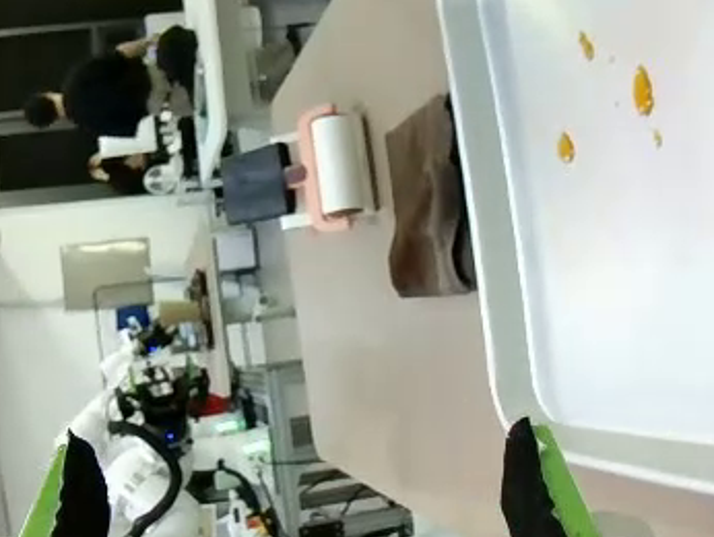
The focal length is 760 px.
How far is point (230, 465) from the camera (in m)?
2.406
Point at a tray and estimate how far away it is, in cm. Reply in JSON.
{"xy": [665, 294], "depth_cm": 35.6}
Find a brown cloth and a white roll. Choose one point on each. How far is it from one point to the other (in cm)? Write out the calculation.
Brown cloth: at (430, 259), depth: about 63.5 cm
White roll: at (335, 139), depth: about 80.0 cm
Offset in the image plane: about 13.8 cm
Depth offset = 80.0 - 63.5 = 16.5 cm
Distance = sqrt(offset in the image plane^2 + depth offset^2) = sqrt(13.8^2 + 16.5^2) = 21.5 cm
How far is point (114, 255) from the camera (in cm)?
606.6
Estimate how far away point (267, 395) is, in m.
2.486
